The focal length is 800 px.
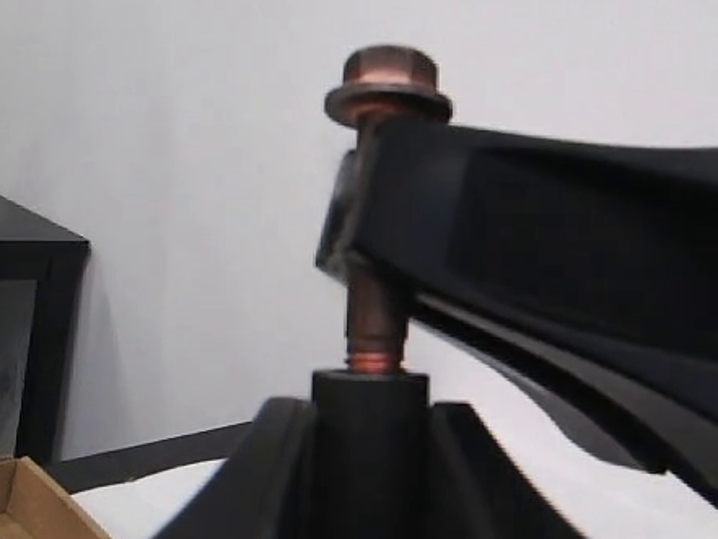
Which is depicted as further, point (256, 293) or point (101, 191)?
point (101, 191)

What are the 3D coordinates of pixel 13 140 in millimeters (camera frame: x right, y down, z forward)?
(-707, -264, 1649)

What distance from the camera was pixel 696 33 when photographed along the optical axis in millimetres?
674

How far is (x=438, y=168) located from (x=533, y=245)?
0.68 inches

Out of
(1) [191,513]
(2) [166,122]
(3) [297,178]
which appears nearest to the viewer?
(1) [191,513]

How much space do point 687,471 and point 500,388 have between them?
736 millimetres

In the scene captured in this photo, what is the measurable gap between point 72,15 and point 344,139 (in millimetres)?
742

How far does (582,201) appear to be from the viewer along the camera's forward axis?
0.12 m

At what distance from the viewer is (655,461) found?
5.50 inches

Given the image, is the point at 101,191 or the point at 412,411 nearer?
the point at 412,411

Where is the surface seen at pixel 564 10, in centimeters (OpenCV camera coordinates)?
(19.4, -24.5, 75.7)

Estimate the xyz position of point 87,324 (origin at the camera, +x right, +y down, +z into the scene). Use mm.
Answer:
(-493, 100, 1467)

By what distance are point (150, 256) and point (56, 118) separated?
1.328ft

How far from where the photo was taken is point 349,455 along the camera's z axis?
0.11 m

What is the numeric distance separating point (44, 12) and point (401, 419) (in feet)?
5.32

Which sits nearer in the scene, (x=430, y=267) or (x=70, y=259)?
(x=430, y=267)

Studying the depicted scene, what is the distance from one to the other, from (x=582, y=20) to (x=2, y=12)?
1349 mm

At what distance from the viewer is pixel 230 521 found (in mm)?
82

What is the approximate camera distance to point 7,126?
166.5 centimetres

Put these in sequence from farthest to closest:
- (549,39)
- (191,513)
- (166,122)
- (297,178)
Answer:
(166,122) → (297,178) → (549,39) → (191,513)

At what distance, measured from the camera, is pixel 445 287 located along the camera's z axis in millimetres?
108

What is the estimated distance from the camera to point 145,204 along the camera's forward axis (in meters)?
1.32

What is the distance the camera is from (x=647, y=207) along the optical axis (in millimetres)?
120
